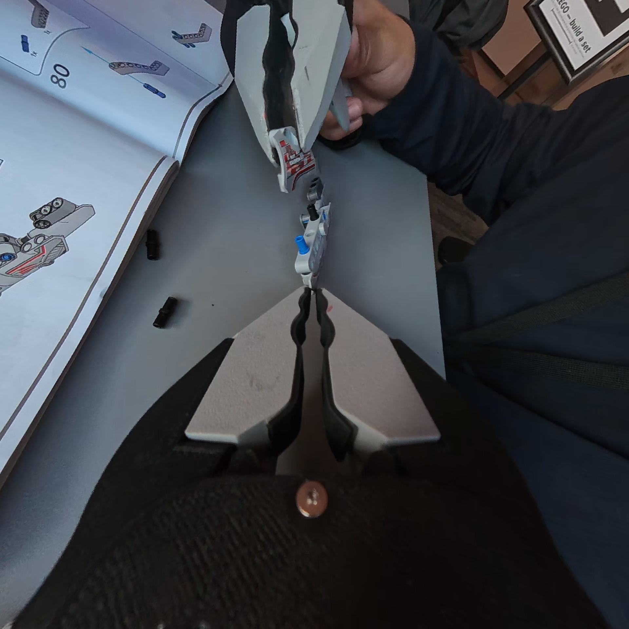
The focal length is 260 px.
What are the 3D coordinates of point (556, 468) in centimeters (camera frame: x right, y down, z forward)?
(15.0, 9.5, 16.3)

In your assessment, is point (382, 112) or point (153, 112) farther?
point (382, 112)

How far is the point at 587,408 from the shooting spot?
165 millimetres

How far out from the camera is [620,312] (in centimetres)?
17.0

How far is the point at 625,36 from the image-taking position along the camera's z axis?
0.637 meters

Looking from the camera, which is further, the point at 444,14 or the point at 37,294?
the point at 444,14

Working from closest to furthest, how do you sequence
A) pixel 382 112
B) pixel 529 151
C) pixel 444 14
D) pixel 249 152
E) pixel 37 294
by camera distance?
pixel 37 294
pixel 249 152
pixel 382 112
pixel 529 151
pixel 444 14

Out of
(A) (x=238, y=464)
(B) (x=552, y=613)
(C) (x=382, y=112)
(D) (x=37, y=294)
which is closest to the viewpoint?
(B) (x=552, y=613)

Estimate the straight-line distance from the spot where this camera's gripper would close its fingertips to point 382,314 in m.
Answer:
0.079

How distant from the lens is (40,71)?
0.131 m

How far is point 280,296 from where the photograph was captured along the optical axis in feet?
0.553

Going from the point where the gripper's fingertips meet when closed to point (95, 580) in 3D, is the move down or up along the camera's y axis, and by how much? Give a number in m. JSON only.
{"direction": "down", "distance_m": 0.056}

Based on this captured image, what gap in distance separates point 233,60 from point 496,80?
561.8 centimetres

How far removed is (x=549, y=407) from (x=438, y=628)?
8.01 inches

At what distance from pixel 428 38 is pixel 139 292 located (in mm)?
303

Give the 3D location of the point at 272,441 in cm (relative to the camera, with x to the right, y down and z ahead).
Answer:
(-1.1, 3.3, 7.0)

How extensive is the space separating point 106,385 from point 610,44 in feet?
3.964

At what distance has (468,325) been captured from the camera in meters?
0.252

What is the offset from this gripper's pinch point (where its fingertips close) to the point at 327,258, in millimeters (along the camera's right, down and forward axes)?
(10, -28, 48)

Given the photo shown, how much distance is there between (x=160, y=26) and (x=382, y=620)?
1.058 feet

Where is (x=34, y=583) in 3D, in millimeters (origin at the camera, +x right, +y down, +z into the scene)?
(-92, 88, 86)

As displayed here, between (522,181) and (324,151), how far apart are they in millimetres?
238

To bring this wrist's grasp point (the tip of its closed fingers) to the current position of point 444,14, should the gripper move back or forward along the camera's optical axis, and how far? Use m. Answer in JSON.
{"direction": "forward", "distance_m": 0.721}

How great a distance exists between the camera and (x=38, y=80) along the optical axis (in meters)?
0.132

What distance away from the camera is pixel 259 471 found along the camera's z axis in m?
0.058

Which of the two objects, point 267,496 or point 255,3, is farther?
point 255,3

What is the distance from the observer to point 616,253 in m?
0.183
